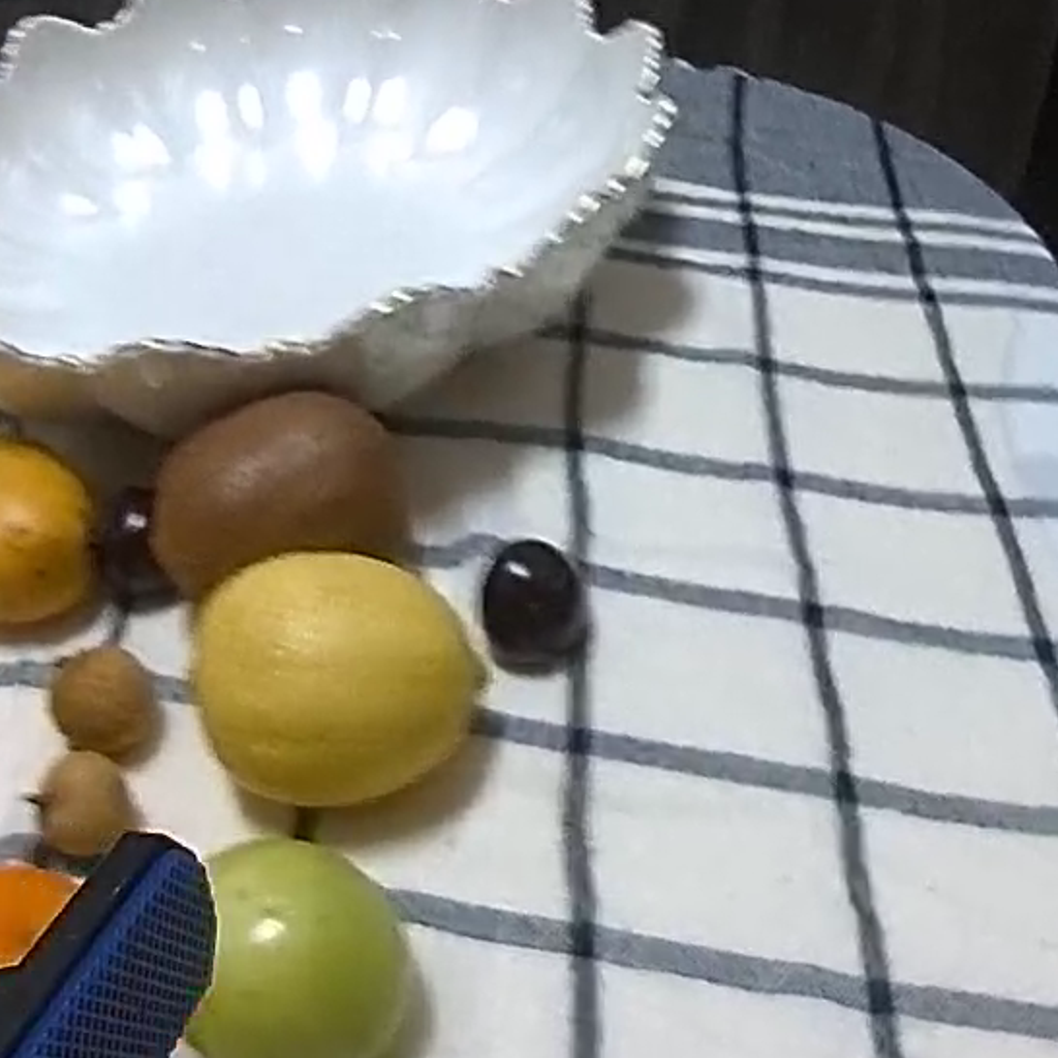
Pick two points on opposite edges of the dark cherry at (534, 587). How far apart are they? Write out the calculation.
True size ≈ 3.0 cm
Edge pixels: (534, 541), (534, 669)
Size in pixels = 669 - 541 = 128 px
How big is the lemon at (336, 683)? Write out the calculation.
True size ≈ 5.2 cm
Edge pixels: (336, 553), (336, 807)
Size in pixels = 807 - 553 = 254 px
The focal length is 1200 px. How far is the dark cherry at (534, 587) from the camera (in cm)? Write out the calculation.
Depth = focal length · true size / size in pixels = 1200 · 3.0 / 128 = 28.1 cm
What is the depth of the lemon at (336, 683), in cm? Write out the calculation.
Depth = focal length · true size / size in pixels = 1200 · 5.2 / 254 = 24.6 cm
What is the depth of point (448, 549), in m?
0.313
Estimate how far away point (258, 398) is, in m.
0.284
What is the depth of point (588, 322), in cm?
39.4
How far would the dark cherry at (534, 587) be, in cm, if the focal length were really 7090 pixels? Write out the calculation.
Depth = focal length · true size / size in pixels = 7090 · 3.0 / 128 = 166.2 cm
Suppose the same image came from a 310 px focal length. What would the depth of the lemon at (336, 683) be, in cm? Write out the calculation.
Depth = focal length · true size / size in pixels = 310 · 5.2 / 254 = 6.3 cm
